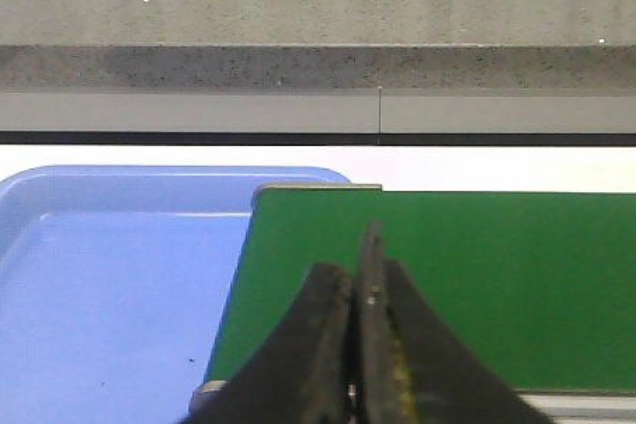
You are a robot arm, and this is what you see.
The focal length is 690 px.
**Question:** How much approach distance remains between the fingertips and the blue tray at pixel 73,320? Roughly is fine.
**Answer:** 26 cm ahead.

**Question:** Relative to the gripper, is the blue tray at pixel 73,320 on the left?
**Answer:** Yep.

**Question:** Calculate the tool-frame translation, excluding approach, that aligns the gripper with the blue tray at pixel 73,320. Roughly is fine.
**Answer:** Go 16 cm left and 17 cm down.

